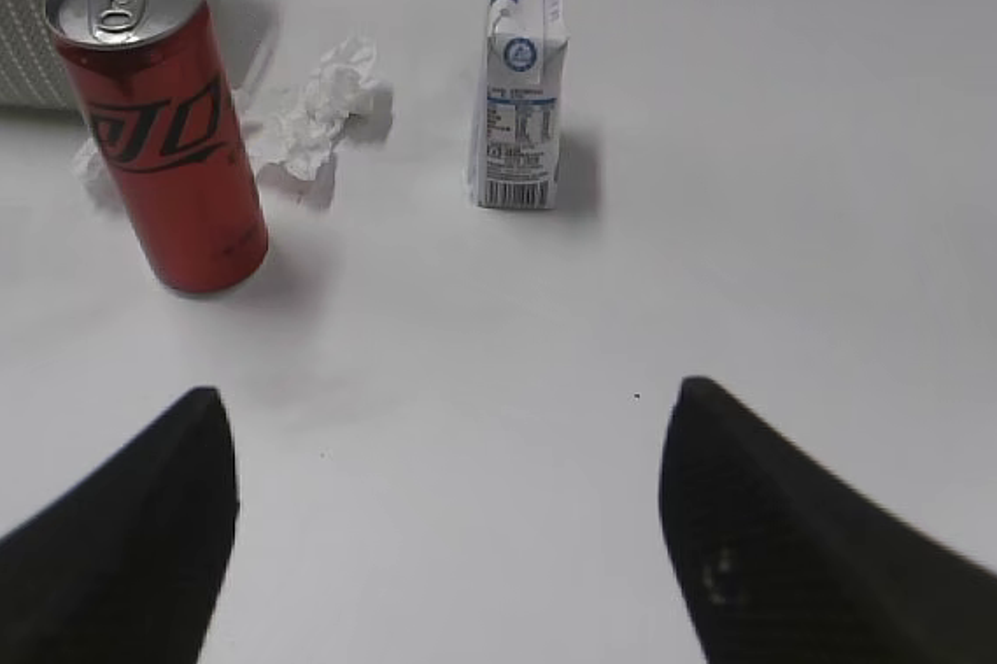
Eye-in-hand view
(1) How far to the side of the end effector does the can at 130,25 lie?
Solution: left by 107 millimetres
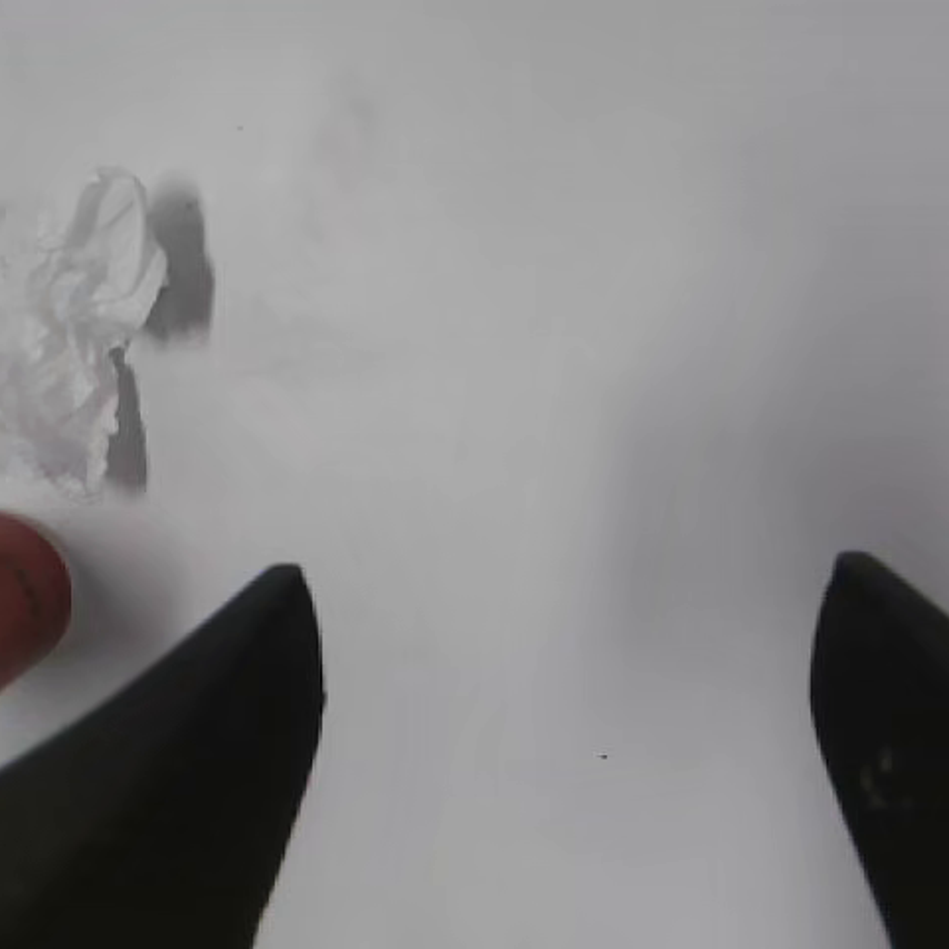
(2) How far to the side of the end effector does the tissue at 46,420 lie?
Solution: left by 154 millimetres
